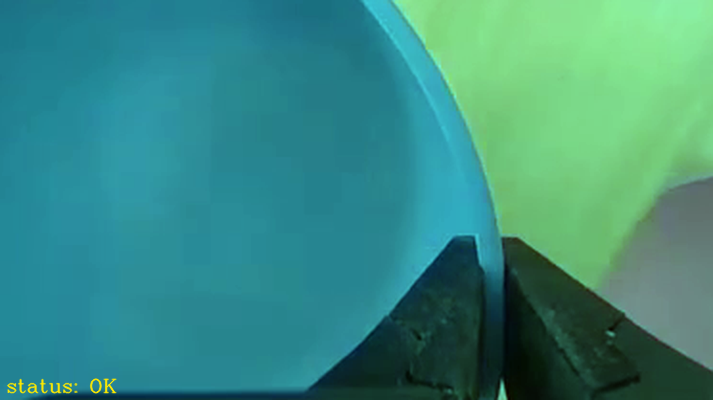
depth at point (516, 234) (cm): 19.7
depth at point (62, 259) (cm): 16.0
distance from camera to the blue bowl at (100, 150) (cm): 15.5
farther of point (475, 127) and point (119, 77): point (475, 127)
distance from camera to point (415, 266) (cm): 13.5
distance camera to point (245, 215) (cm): 15.2
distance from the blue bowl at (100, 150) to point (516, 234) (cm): 12.2
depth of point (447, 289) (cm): 8.2
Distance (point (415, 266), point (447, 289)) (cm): 5.3
